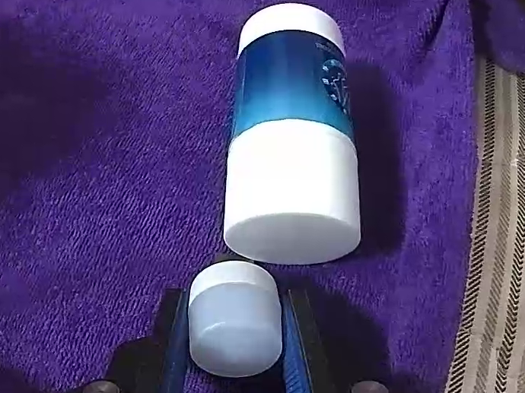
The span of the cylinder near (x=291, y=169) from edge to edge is 3 centimetres.
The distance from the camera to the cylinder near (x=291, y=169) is 11 centimetres.
